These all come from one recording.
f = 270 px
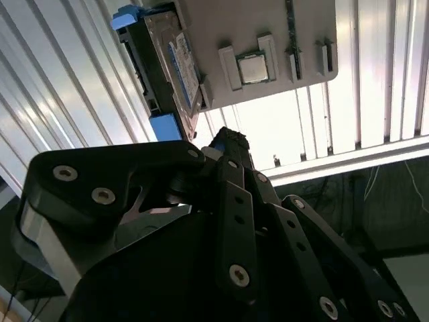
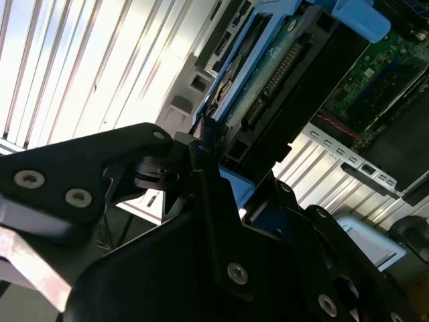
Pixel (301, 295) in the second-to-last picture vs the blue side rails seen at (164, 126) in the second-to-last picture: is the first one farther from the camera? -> No
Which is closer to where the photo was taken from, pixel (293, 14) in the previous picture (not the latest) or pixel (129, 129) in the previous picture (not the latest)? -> Pixel (293, 14) in the previous picture (not the latest)
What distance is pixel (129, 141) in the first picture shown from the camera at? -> Around 406mm
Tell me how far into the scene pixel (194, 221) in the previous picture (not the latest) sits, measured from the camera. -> Around 87mm
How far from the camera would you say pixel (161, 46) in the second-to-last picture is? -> Around 198mm
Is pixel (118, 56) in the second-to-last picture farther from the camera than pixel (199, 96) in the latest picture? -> No
